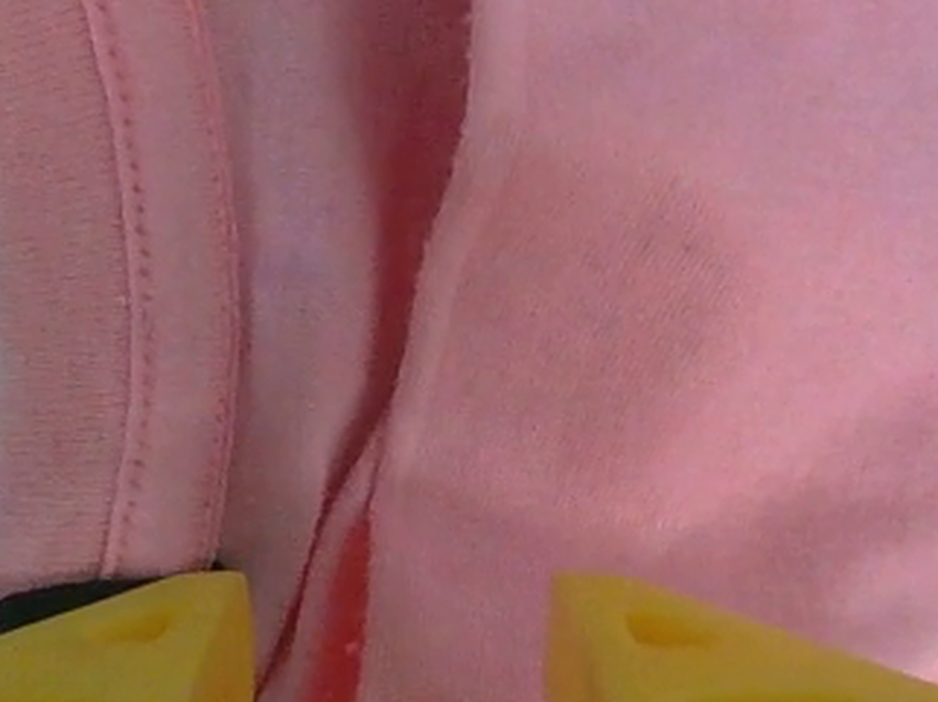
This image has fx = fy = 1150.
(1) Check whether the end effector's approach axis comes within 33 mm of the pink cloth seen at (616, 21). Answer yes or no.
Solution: No.
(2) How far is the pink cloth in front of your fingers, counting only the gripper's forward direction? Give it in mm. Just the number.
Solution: 32
